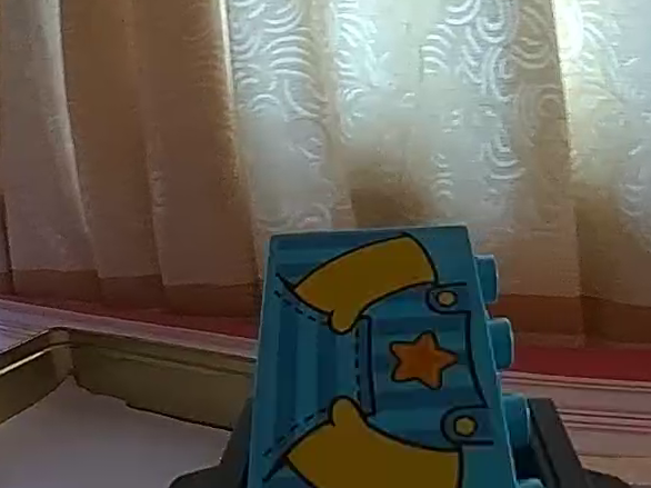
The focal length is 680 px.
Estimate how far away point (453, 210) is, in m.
0.50
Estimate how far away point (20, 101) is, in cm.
55.8
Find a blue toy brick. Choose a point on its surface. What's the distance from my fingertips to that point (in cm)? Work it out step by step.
Where the fingertips would meet: pixel (400, 429), depth ≈ 12.9 cm
Blue toy brick: pixel (382, 420), depth ≈ 9.9 cm
Forward = object depth - fingertip depth = 9.9 - 12.9 = -3.0 cm
Right of the fingertips ≈ -0.3 cm
Down from the fingertips ≈ -1.0 cm
Straight-line distance = sqrt(forward^2 + right^2 + down^2) = sqrt((-3.0)^2 + (-0.3)^2 + (-1.0)^2) = 3.2 cm
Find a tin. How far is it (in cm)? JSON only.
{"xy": [121, 365], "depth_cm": 38.8}
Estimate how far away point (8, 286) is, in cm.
63.6
